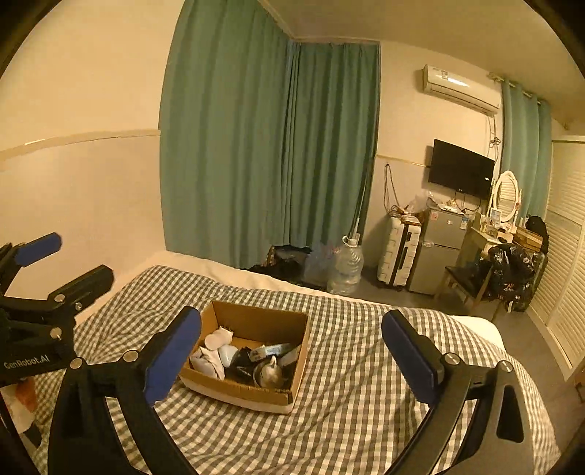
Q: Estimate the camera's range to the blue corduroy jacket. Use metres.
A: I don't see a blue corduroy jacket.
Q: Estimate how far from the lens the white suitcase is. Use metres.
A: 1.80 metres
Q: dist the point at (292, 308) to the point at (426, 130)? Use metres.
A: 2.15 metres
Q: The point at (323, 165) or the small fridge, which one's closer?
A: the small fridge
